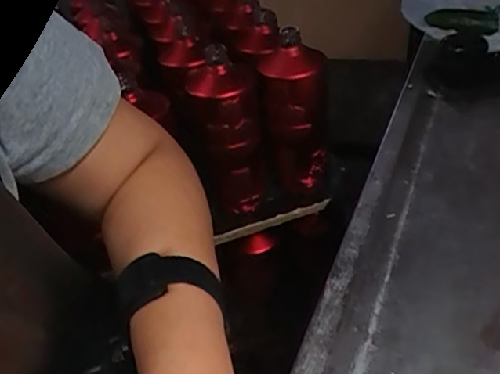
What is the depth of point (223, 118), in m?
0.625
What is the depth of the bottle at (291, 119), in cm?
68.4
